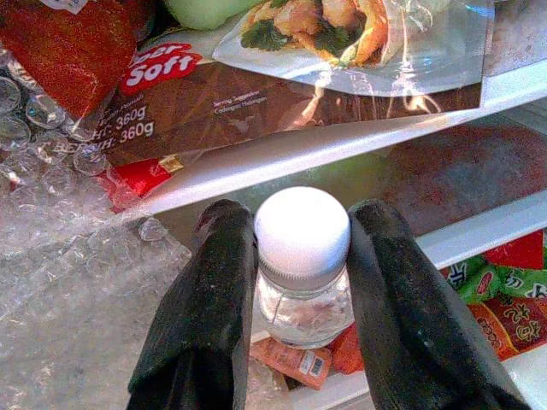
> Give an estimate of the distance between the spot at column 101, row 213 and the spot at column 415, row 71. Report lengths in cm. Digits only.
15
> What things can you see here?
A capped bottle, black gripper fingers, food packages, bubble wrap and white shelves.
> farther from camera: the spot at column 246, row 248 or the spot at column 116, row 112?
spot at column 116, row 112
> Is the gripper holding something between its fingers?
Yes, there is a clear bottle with a white cap between its black fingers.
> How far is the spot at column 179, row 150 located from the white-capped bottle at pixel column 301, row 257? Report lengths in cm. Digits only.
9
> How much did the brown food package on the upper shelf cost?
I can't tell from the photo what that package cost.
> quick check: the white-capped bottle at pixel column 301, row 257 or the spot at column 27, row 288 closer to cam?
white-capped bottle at pixel column 301, row 257
